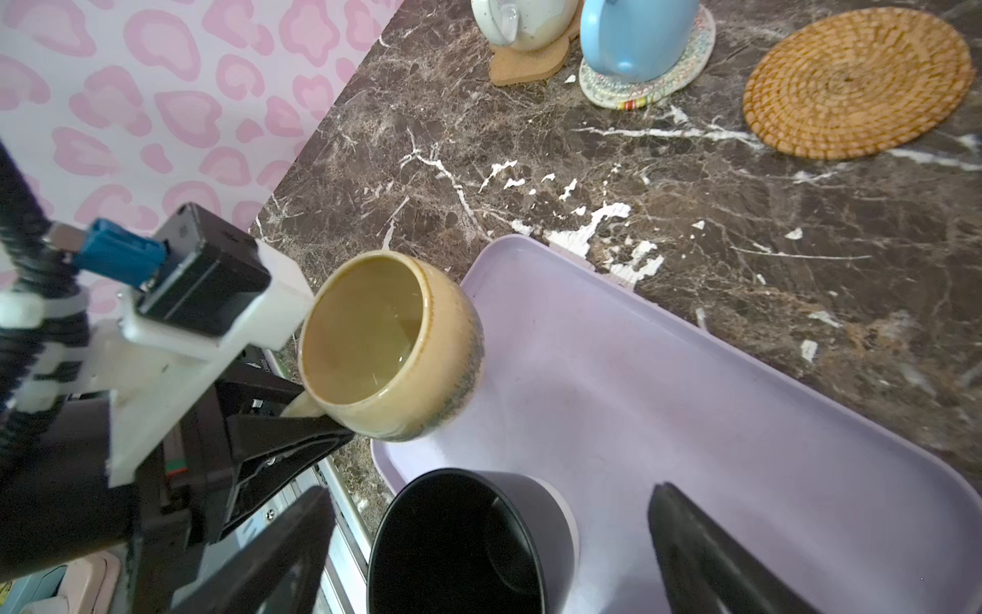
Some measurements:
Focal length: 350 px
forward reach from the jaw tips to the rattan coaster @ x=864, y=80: 19.1 centimetres.
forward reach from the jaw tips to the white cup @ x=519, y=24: 34.0 centimetres.
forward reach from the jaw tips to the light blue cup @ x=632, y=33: 23.3 centimetres.
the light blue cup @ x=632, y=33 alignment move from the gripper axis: Right 10.5 centimetres, up 13.9 centimetres.
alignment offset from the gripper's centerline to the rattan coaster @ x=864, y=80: Right 24.1 centimetres, up 10.9 centimetres.
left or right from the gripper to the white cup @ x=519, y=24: Right.
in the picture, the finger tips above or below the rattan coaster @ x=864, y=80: Below.
